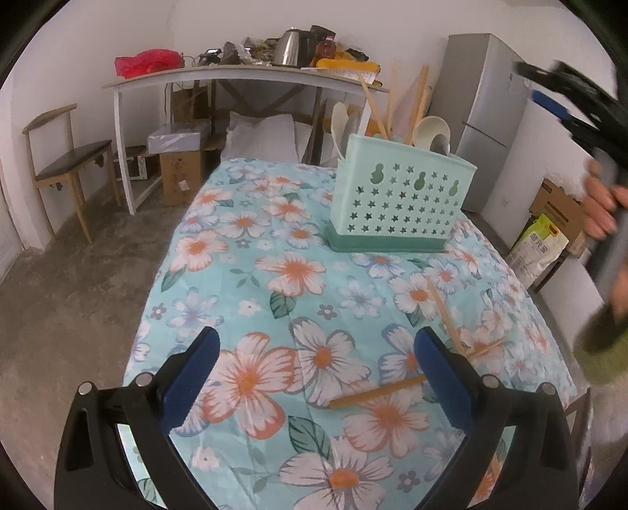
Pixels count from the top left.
**Question:** Quick one: the loose chopstick at (376, 392) nearer the lens than the floral-clothed table at (243, 274)? Reply YES or NO.
**Answer:** YES

**Question:** Please determine whether the mint caddy at (396, 204) is closer to the camera than pixel (291, 59). Reply YES or NO.
**Answer:** YES

**Question:** Between pixel (236, 91) and pixel (491, 319), which is further from where the shot was taken?
**Answer:** Pixel (236, 91)

